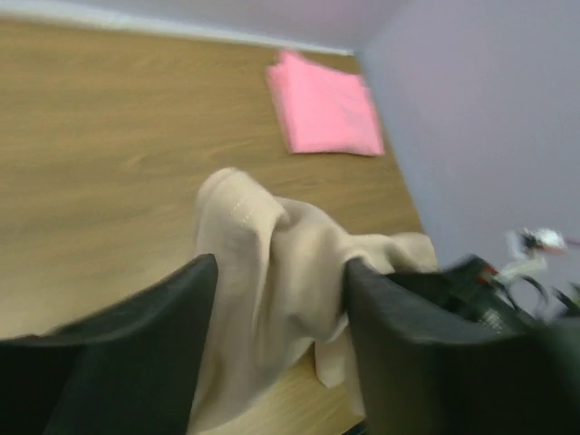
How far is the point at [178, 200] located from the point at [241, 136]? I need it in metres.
0.153 m

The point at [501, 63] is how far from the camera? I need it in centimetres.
64.6 cm

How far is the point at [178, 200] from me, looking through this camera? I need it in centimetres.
48.5 cm

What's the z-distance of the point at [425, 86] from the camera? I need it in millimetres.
778 mm

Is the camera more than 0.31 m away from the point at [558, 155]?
Yes

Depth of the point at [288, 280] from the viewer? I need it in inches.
5.7 in

